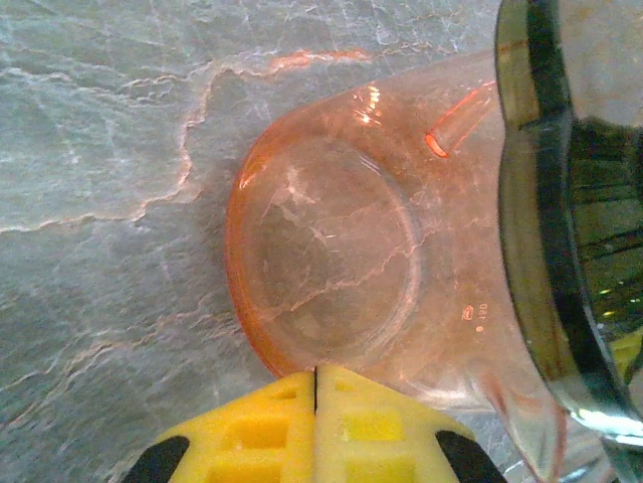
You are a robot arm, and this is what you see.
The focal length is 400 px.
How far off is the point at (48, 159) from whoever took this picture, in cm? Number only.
9.5
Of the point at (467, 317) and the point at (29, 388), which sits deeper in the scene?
point at (467, 317)
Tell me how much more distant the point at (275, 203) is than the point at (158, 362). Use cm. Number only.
2.8
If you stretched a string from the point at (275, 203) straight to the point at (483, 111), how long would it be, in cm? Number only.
16.1
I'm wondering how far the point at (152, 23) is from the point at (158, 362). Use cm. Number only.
9.6
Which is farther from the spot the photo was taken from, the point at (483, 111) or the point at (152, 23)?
point at (483, 111)
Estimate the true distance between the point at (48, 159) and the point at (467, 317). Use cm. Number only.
18.0
